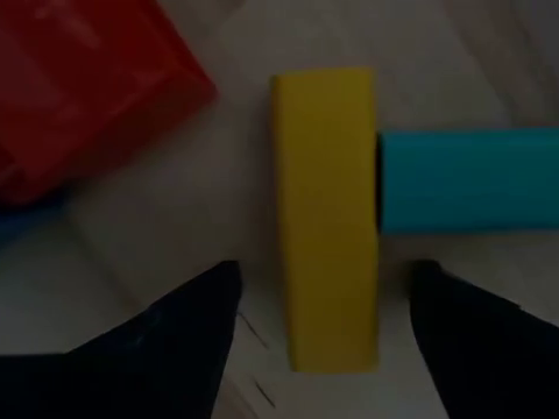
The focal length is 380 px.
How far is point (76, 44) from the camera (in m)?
0.058
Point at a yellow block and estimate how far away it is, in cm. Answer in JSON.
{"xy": [323, 98], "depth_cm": 7.4}
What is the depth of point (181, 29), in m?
0.086
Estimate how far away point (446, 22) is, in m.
0.084
